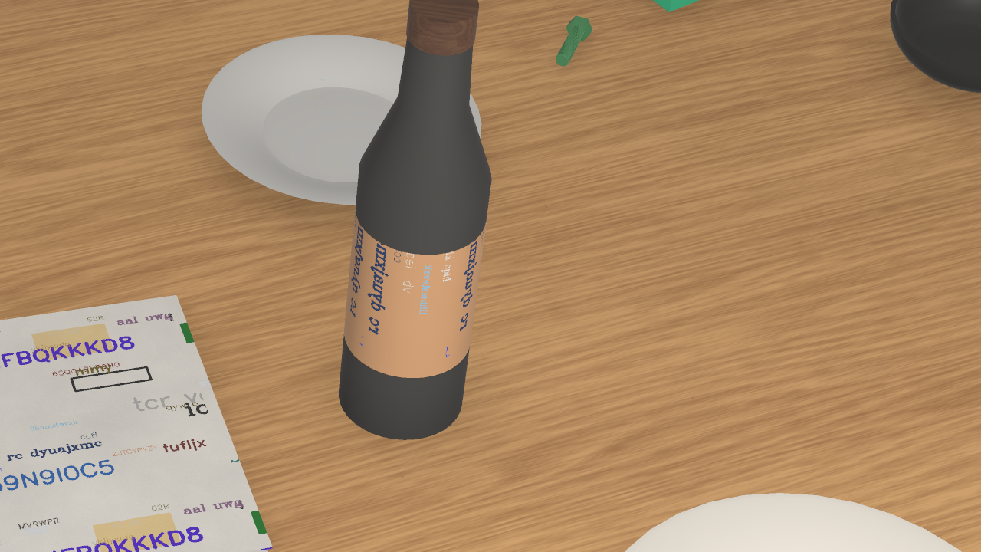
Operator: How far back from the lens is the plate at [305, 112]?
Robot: 1.48 m.
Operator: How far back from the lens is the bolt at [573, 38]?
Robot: 1.54 m.
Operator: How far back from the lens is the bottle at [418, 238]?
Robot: 1.22 m.
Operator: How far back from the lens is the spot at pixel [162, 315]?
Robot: 1.33 m.
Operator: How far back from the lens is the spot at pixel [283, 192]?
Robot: 1.40 m.
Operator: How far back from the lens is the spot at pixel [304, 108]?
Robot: 1.48 m.
